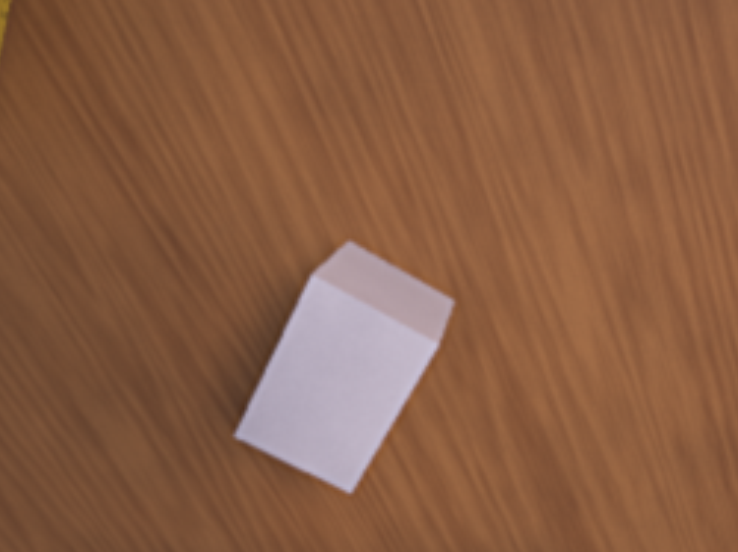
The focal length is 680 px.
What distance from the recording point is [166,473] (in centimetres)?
18.5

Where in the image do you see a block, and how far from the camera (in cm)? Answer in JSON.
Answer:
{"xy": [343, 367], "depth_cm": 13.5}

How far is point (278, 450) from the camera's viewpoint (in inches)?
5.65

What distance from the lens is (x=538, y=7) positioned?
13.4cm

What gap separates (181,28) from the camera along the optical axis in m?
0.151

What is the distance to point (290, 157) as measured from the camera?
0.153 meters

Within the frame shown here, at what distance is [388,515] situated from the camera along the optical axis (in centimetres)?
17.4

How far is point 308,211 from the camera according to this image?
6.13 inches

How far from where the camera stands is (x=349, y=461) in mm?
141
